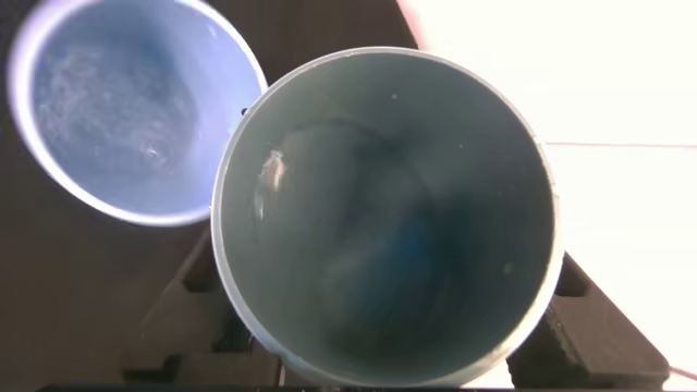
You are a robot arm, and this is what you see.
Which object lies further away from the lens, the spot at pixel (x=562, y=135) or the spot at pixel (x=71, y=327)? -> the spot at pixel (x=562, y=135)
Please tell me the depth of the spot at pixel (x=19, y=256) as seen from the camera. Round it. -> around 18 cm
From the camera's viewpoint, is the spot at pixel (x=167, y=143) closer in than the spot at pixel (x=242, y=27)? -> yes
What's the spatial distance between the spot at pixel (x=562, y=135) and the spot at pixel (x=71, y=327)? Round it. -> around 46 cm
Which is the more distant of the spot at pixel (x=515, y=77) and the spot at pixel (x=72, y=347)? -> the spot at pixel (x=515, y=77)
distance the spot at pixel (x=515, y=77) and the spot at pixel (x=72, y=347)
Round it. -> around 43 cm
Judging from the image, how far is the spot at pixel (x=167, y=143) from the spot at pixel (x=242, y=27)? Round it. -> around 10 cm
